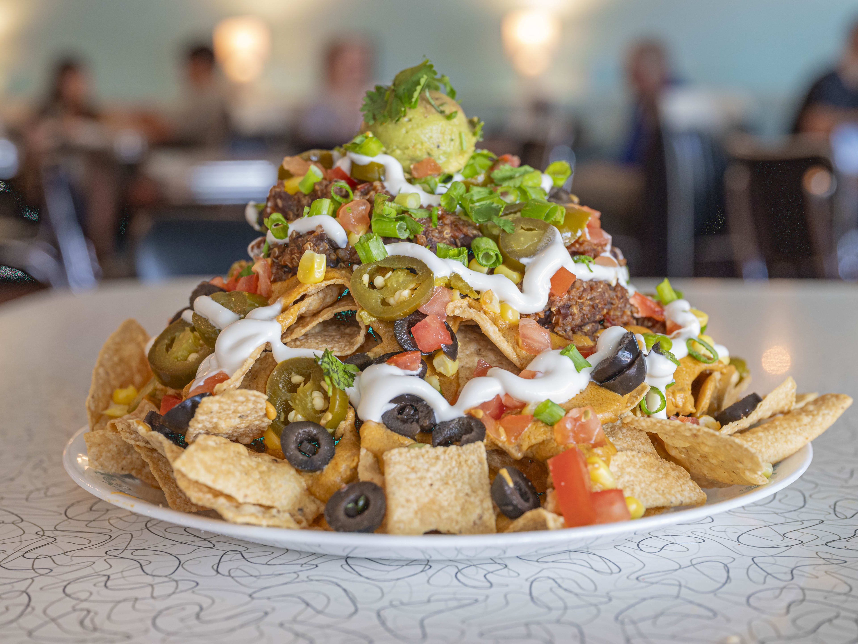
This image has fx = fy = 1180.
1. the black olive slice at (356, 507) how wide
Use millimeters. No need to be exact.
21 mm
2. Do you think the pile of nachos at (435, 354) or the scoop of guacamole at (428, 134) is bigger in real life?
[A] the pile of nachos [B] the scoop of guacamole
[A] the pile of nachos
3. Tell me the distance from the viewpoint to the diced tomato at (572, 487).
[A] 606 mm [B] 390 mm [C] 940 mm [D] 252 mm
[B] 390 mm
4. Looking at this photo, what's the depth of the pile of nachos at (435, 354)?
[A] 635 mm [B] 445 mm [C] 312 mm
[B] 445 mm
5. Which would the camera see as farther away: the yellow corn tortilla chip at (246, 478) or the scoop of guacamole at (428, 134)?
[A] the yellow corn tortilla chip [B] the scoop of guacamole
[B] the scoop of guacamole
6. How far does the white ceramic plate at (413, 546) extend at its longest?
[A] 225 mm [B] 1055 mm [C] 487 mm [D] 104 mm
[A] 225 mm
